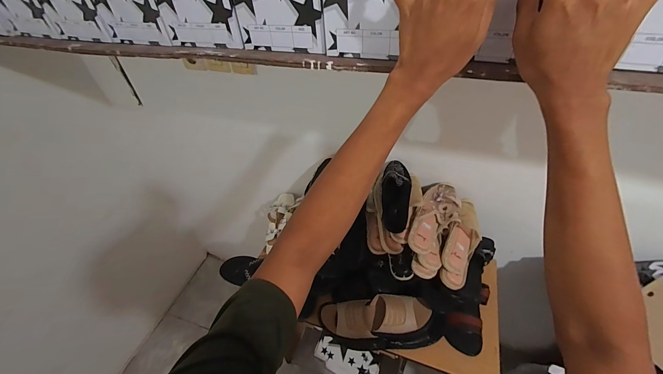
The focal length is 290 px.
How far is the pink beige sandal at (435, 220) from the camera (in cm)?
79.6
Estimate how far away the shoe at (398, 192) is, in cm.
80.5
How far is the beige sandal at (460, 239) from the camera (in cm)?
77.4
